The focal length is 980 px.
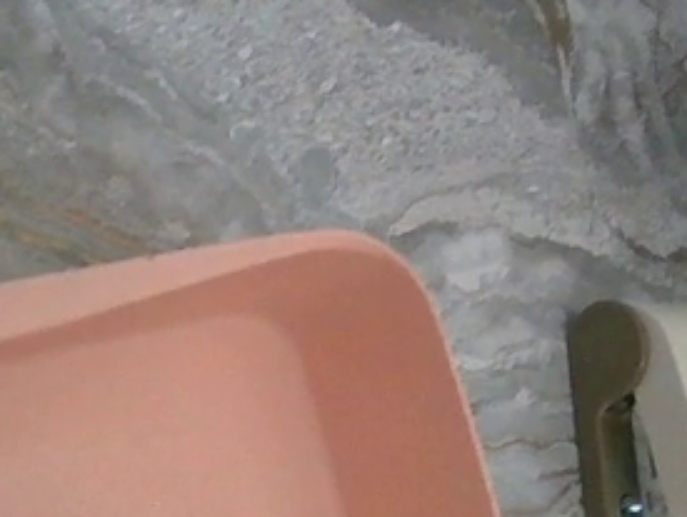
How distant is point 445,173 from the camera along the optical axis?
25.7 cm

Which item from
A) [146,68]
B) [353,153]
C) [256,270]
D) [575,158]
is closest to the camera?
[256,270]

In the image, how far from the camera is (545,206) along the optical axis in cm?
27.4

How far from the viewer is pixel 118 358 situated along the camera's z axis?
0.196 meters

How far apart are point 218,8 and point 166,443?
10.2 centimetres

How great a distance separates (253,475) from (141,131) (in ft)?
0.257

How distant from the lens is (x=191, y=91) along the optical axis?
223 millimetres

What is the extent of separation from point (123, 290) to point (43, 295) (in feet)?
0.048

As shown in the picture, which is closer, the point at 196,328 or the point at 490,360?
the point at 196,328

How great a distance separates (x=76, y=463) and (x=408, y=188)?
0.353 feet

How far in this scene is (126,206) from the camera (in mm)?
209

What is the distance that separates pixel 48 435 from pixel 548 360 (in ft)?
0.439

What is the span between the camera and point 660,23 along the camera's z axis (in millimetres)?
320

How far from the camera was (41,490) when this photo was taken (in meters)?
0.184

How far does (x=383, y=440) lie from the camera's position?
0.204m

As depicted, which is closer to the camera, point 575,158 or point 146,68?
point 146,68

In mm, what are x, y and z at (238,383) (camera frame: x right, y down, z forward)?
(-22, 27, 210)

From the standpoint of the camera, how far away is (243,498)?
205mm

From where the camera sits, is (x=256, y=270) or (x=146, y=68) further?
(x=146, y=68)

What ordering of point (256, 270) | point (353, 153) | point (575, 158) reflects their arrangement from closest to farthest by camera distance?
point (256, 270) < point (353, 153) < point (575, 158)

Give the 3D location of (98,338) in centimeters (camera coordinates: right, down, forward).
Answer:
(-4.8, 1.6, 19.3)

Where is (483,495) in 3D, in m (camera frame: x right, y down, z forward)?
(0.027, 0.045, 0.186)
